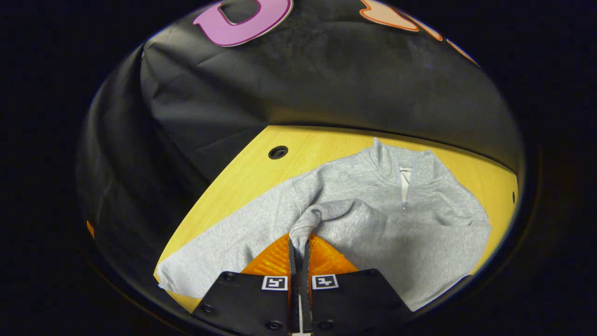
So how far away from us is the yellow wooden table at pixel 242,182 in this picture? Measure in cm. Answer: 33.3 centimetres from the camera.
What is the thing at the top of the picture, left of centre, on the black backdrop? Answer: It is a purple curved shape with a pale outline, partly cut off by the edge of the view.
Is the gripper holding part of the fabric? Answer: Yes, the gripper has some of the fabric pinched between its fingers.
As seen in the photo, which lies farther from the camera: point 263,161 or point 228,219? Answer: Point 263,161 is farther.
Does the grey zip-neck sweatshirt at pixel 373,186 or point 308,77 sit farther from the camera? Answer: It would be point 308,77.
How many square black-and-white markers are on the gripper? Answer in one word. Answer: Two
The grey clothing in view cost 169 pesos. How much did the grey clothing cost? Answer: The grey clothing cost 169 pesos.
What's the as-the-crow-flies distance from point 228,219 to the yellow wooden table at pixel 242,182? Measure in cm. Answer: Close to 11.3 centimetres.
